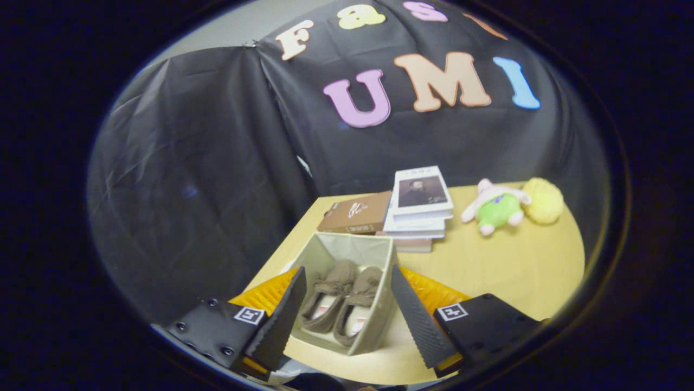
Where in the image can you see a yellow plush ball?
(543,200)

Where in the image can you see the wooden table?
[499, 266]

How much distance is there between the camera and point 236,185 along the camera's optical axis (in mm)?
671

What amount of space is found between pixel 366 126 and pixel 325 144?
0.28m

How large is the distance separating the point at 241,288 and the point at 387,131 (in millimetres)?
1073

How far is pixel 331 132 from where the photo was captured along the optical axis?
894mm

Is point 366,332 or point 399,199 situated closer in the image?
point 366,332

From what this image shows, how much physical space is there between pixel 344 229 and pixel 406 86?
721mm

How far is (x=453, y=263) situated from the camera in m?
0.38

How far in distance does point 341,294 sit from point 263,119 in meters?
0.97

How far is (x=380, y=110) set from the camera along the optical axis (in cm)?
71.5

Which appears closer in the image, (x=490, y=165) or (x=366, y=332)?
(x=366, y=332)

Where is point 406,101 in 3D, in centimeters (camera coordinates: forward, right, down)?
(63.1, 24.2, -50.6)

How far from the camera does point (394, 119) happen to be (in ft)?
2.36

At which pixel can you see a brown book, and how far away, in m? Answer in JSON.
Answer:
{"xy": [354, 213], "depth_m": 0.617}

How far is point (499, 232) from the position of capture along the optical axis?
1.253 ft

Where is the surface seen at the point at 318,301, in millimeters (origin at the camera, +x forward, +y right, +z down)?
(353, -77, 265)

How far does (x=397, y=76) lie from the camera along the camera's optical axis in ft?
1.84

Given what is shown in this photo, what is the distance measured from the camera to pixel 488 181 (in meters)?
0.52

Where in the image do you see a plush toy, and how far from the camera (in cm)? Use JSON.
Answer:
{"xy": [495, 207], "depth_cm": 36.1}
